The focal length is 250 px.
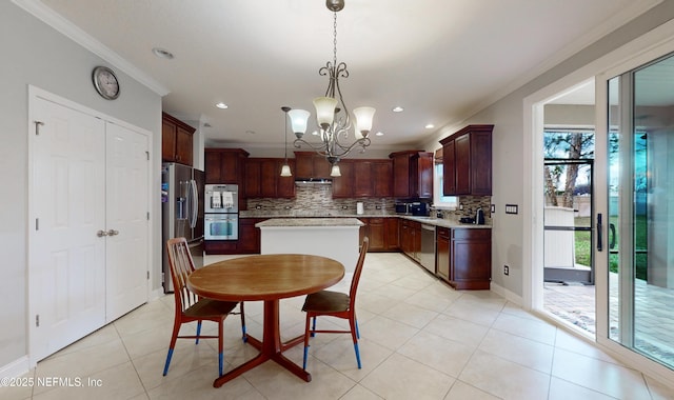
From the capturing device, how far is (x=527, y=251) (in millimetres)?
2938

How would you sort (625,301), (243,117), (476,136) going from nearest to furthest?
1. (625,301)
2. (476,136)
3. (243,117)

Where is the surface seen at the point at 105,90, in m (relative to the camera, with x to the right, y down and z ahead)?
(-2.29, -1.09, 2.52)

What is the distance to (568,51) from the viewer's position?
2.41m

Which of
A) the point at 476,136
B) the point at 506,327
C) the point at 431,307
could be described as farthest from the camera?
the point at 476,136

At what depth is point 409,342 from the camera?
2.26 metres

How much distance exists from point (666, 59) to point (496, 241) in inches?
90.8

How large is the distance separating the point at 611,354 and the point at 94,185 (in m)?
4.80

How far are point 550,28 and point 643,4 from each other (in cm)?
52

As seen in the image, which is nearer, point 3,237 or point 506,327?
point 3,237

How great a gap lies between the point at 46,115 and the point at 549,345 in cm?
460

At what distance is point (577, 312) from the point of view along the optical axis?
289 cm

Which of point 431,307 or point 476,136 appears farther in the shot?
point 476,136

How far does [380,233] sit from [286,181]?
2.62m

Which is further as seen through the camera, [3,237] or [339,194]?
[339,194]

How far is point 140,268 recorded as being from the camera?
3.03 metres

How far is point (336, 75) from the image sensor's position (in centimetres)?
220

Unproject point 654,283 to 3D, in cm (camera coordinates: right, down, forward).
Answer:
(242, 64, 193)

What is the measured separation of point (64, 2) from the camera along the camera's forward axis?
1883 mm

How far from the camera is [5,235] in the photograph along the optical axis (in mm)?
1751

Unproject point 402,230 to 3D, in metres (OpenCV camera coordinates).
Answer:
(1.53, 0.70, 5.88)

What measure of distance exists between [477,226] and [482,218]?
0.31 m

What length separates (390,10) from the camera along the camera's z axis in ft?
6.22
